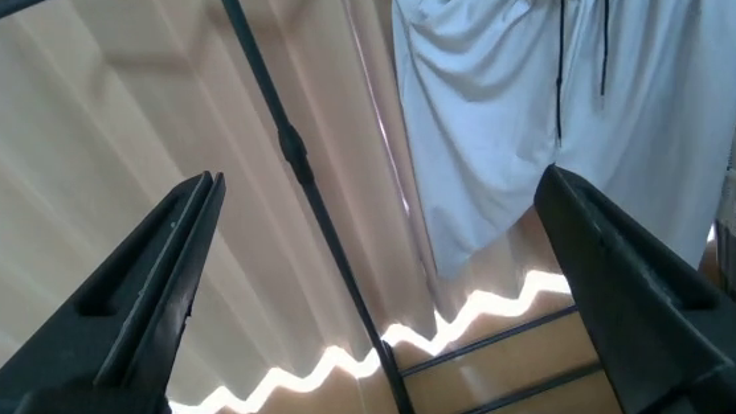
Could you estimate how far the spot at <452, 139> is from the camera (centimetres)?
around 85.3 cm
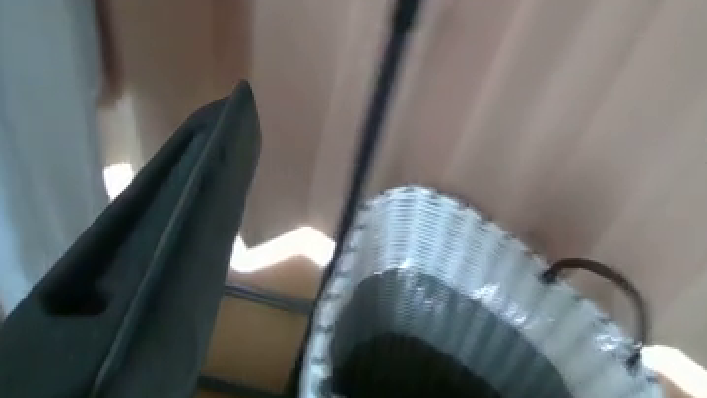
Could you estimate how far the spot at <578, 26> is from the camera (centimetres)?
around 73.6 cm
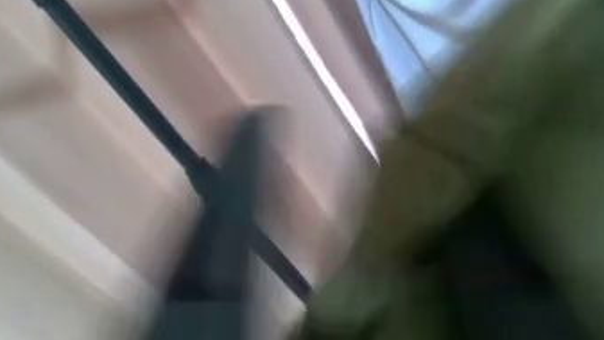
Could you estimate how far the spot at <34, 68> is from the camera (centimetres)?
around 71.3 cm
